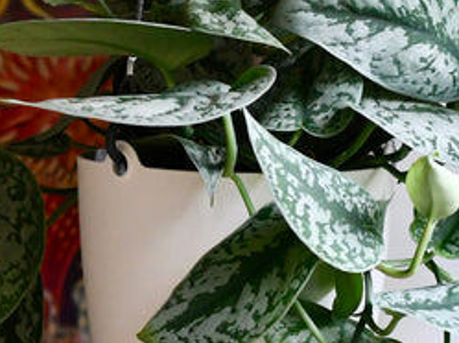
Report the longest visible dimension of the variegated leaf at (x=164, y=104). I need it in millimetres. 134 mm
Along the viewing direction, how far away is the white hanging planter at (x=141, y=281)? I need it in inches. 39 in
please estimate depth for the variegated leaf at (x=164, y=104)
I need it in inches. 35 in
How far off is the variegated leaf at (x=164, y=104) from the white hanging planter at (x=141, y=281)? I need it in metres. 0.13 m
